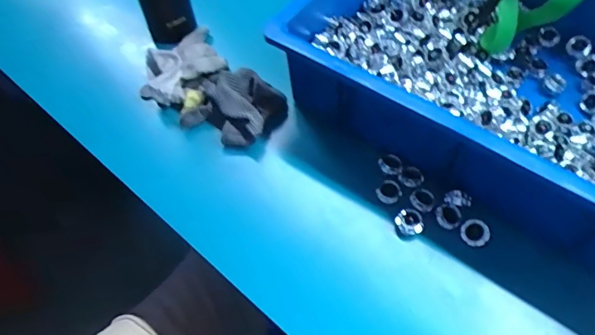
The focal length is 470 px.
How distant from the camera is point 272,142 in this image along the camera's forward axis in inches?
21.15

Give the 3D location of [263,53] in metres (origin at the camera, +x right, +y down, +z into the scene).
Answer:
(-0.068, -0.230, 0.940)

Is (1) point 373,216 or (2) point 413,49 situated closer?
(1) point 373,216

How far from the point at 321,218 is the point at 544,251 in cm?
21.0

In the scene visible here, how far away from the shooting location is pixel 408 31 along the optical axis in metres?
0.56

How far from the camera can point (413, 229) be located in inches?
17.85

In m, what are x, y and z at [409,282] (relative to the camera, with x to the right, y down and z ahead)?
(0.107, 0.110, 0.446)

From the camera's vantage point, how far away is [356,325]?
1.439 ft

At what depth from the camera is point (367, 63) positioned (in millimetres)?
516

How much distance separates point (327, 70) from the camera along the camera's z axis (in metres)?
0.43

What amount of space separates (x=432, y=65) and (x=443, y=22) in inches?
3.07

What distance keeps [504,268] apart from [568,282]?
0.184ft

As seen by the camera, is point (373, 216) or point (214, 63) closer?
point (373, 216)

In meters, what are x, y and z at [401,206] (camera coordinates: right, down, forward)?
(0.105, 0.040, 0.471)

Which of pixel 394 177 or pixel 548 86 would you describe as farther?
pixel 548 86

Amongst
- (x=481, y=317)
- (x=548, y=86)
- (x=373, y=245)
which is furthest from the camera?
(x=548, y=86)

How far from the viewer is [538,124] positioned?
490 mm

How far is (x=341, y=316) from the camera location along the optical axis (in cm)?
44.8

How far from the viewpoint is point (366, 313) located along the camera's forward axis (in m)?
0.44

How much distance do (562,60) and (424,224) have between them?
0.983ft

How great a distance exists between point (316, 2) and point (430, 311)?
1.093ft

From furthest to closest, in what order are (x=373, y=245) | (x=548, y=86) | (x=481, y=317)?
(x=548, y=86)
(x=373, y=245)
(x=481, y=317)
